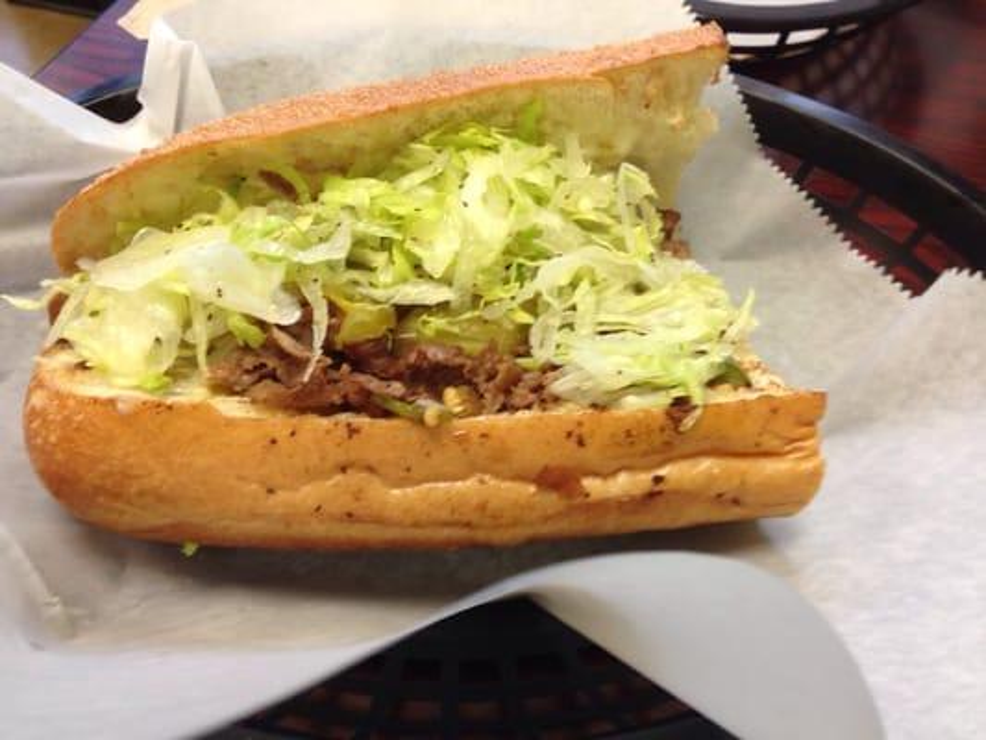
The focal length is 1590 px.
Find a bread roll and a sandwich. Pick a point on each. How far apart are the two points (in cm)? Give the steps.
Bread roll: at (407, 459), depth ≈ 35.1 cm
Sandwich: at (413, 324), depth ≈ 36.6 cm
Gap in the image plane ≈ 3.0 cm
Depth gap = 36.6 - 35.1 = 1.5 cm
Straight-line distance = √(gap in the image plane² + depth gap²) = √(3.0² + 1.5²) = 3.4 cm
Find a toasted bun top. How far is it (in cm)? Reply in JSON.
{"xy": [396, 113], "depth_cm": 37.5}
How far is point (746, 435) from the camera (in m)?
0.358
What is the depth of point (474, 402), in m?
0.356
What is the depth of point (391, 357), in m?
0.364
